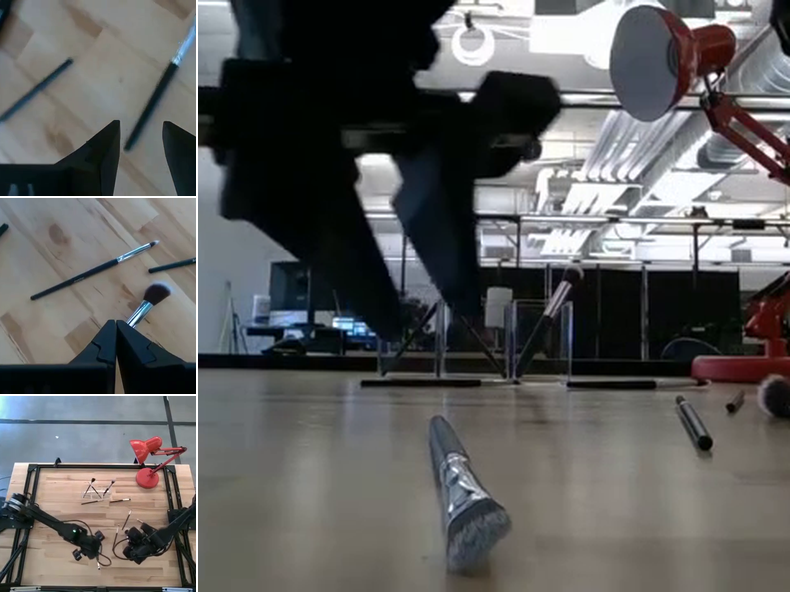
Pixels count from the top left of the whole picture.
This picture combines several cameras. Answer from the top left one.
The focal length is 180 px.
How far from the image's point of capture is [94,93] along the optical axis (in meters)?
0.166

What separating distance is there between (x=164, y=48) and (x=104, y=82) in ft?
0.200

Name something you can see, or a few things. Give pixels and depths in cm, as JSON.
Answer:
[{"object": "diagonal brush", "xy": [165, 76], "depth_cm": 14.0}]

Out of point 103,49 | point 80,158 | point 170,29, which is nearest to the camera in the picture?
point 80,158

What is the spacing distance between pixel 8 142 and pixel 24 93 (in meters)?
0.055

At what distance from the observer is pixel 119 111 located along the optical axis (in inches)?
6.11

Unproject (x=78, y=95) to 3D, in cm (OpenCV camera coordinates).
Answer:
(-1.8, -0.2, 17.3)

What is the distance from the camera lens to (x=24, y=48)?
20.4cm

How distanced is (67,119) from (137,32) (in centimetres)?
10.4

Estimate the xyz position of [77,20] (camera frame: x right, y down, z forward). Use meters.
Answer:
(-0.020, -0.076, 0.179)

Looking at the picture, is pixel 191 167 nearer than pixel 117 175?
Yes

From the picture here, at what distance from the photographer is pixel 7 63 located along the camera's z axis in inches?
8.34

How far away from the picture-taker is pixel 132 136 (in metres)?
0.148

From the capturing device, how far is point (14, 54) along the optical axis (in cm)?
20.9

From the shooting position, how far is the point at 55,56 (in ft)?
0.613

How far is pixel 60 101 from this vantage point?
18.1cm

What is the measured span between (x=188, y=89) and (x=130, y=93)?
0.048 m

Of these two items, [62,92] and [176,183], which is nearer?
[176,183]
